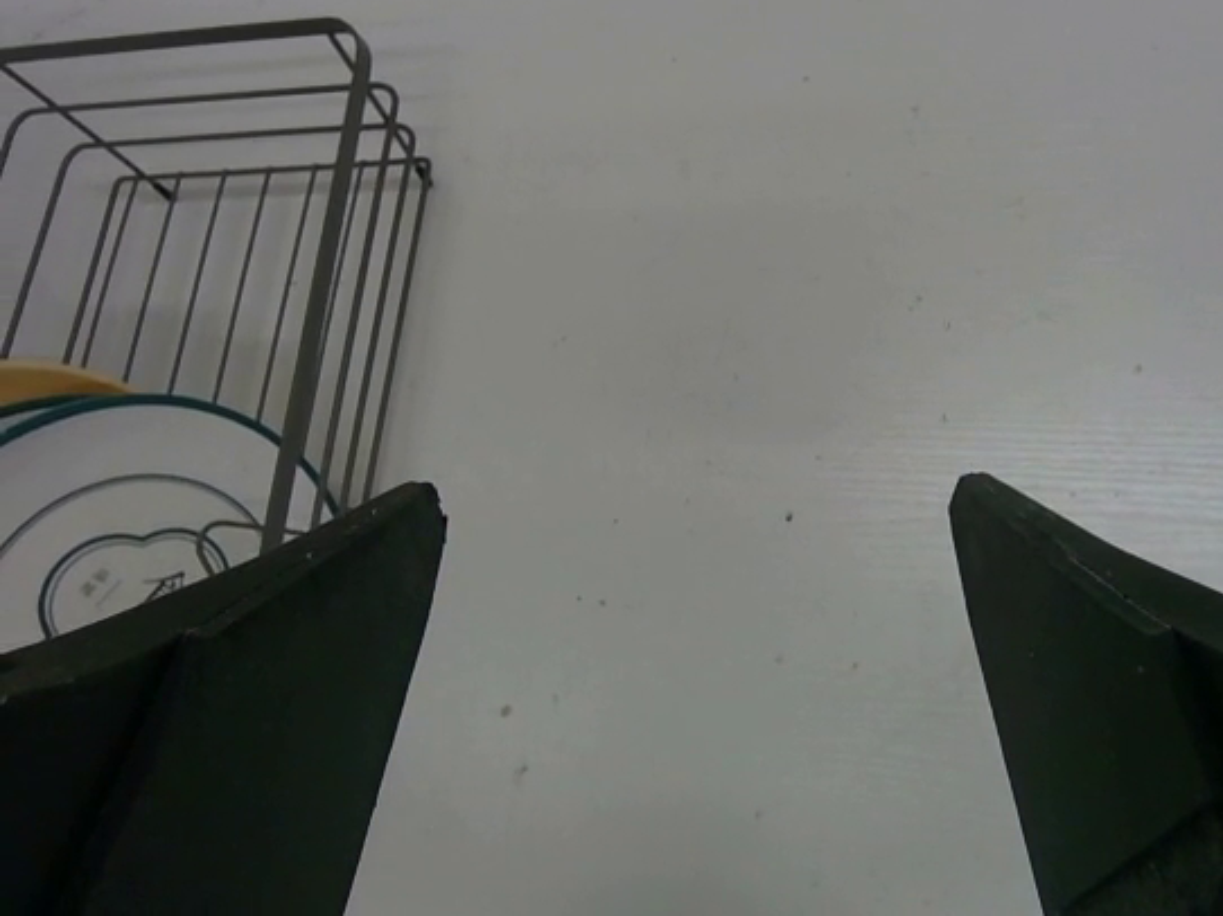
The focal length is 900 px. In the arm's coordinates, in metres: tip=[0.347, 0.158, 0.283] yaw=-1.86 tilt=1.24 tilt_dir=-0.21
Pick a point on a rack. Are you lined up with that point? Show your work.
Rack: at (341, 174)
Going straight down, the gripper lands at: (843, 627)
Gap right in the picture ~ -0.196 m
Gap up in the picture ~ 0.184 m
Picture right, in the arm's axes = (cos(yaw), sin(yaw)) = (cos(-1.86), sin(-1.86)) = (-0.285, -0.958)
Picture up, in the arm's axes = (-sin(yaw), cos(yaw)) = (0.958, -0.285)
Move = gap right * picture right + gap up * picture up = -0.196 * (-0.285, -0.958) + 0.184 * (0.958, -0.285) = (0.232, 0.135) m
New position = tip + move = (0.347, 0.158) + (0.232, 0.135) = (0.579, 0.293) m
Length of the move = sqrt(0.232**2 + 0.135**2) = 0.268 m
Lined up (within 0.02 m)? 0.268 >= 0.02, so no
